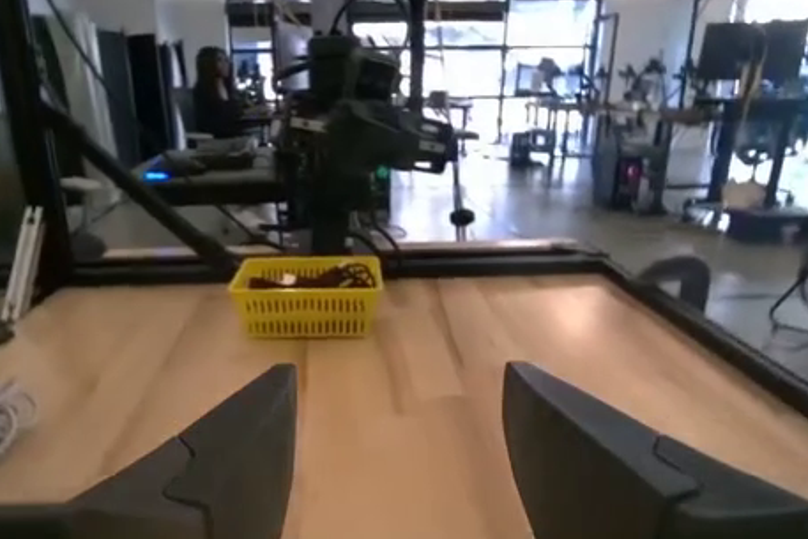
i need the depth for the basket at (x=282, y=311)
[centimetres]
approx. 57.2 centimetres
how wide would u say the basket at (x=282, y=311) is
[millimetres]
approx. 144 millimetres
